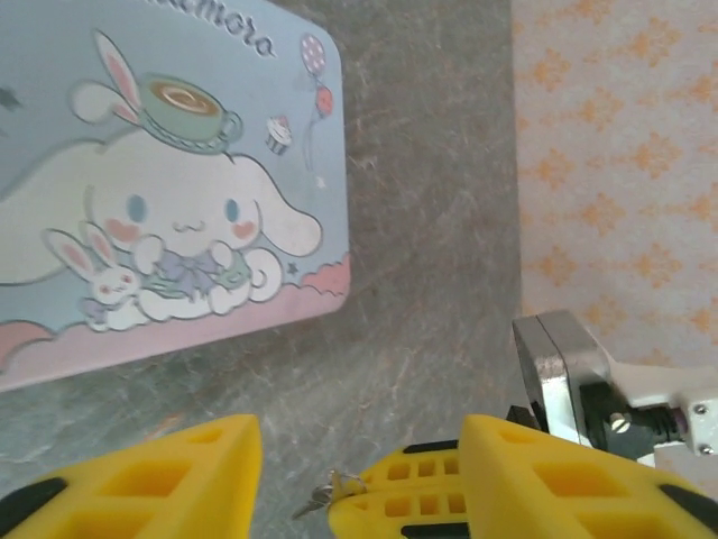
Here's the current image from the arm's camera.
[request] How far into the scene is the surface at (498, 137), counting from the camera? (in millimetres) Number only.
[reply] 559
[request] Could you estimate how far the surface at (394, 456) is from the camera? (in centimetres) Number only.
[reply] 20.2
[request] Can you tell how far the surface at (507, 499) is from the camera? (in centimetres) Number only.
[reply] 6.7
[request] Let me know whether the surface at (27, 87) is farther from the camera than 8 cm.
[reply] Yes
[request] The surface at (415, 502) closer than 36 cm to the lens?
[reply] Yes
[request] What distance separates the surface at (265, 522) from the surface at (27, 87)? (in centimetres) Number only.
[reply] 25.8
